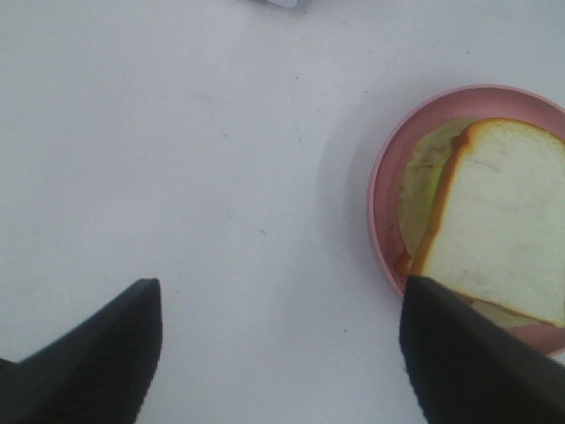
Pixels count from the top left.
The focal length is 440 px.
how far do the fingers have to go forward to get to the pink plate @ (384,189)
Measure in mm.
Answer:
Roughly 223 millimetres ahead of the tips.
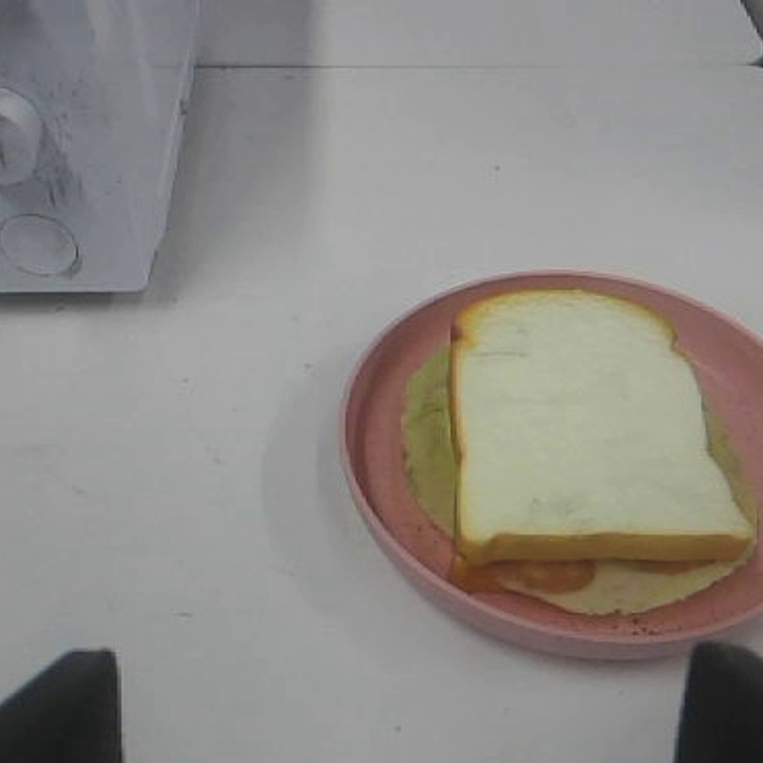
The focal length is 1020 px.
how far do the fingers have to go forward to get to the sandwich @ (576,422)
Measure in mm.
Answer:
Roughly 286 millimetres ahead of the tips.
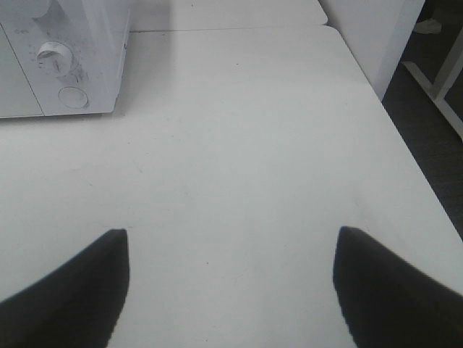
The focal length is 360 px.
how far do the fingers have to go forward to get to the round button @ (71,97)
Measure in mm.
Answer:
Roughly 379 millimetres ahead of the tips.
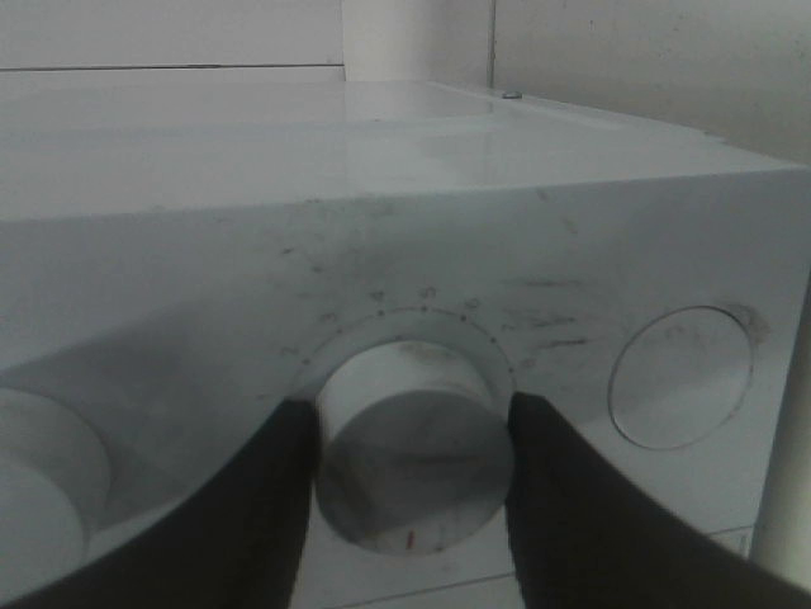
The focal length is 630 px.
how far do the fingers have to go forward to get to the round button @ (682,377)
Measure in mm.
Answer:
Roughly 21 millimetres ahead of the tips.
